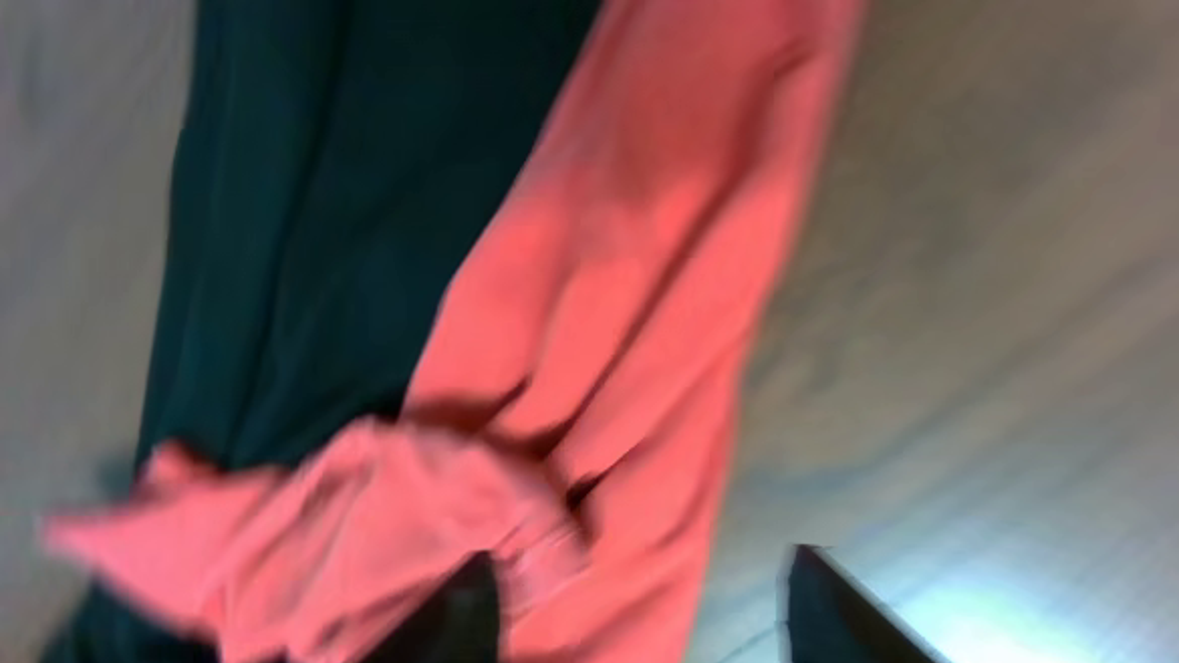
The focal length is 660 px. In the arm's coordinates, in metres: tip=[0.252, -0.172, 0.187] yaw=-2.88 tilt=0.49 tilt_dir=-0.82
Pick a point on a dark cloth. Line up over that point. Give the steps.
Dark cloth: at (369, 101)
Where the gripper would land: (750, 440)
Gap right in the image ≈ -0.187 m
Gap up in the image ≈ 0.163 m
Image right, in the arm's axes = (cos(yaw), sin(yaw)) = (cos(-2.88), sin(-2.88)) = (-0.966, -0.259)
Image up, in the arm's axes = (-sin(yaw), cos(yaw)) = (0.259, -0.966)
Move = gap right × image right + gap up × image up = -0.187 × (-0.966, -0.259) + 0.163 × (0.259, -0.966) = (0.223, -0.109) m
New position = tip + move = (0.252, -0.172) + (0.223, -0.109) = (0.475, -0.281) m
Distance to move = √(0.223² + (-0.109)²) = 0.248 m
Already lined up (within 0.02 m)? 0.248 ≥ 0.02, so no
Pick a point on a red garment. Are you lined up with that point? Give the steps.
Red garment: at (611, 289)
Where the gripper would land: (750, 440)
Gap right in the image ≈ -0.058 m
Gap up in the image ≈ 0.065 m
Image right, in the arm's axes = (cos(yaw), sin(yaw)) = (cos(-2.88), sin(-2.88)) = (-0.966, -0.259)
Image up, in the arm's axes = (-sin(yaw), cos(yaw)) = (0.259, -0.966)
Move = gap right × image right + gap up × image up = -0.058 × (-0.966, -0.259) + 0.065 × (0.259, -0.966) = (0.073, -0.048) m
New position = tip + move = (0.252, -0.172) + (0.073, -0.048) = (0.325, -0.220) m
Distance to move = √(0.073² + (-0.048)²) = 0.087 m
Lined up (within 0.02 m)? 0.087 ≥ 0.02, so no
